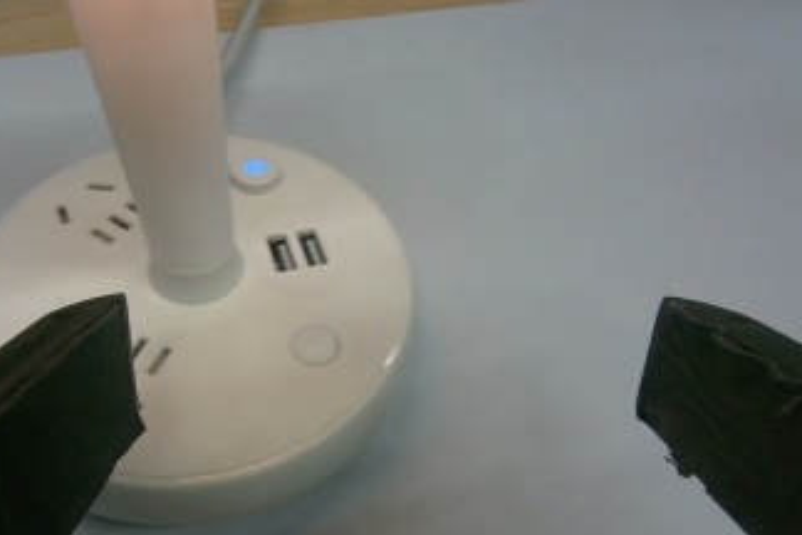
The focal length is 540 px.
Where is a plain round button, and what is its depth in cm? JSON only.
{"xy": [313, 343], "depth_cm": 13.3}
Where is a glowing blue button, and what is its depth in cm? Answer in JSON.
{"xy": [256, 172], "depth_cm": 16.3}
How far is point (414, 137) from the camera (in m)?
0.23
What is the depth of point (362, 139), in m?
0.23
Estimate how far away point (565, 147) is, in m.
0.24
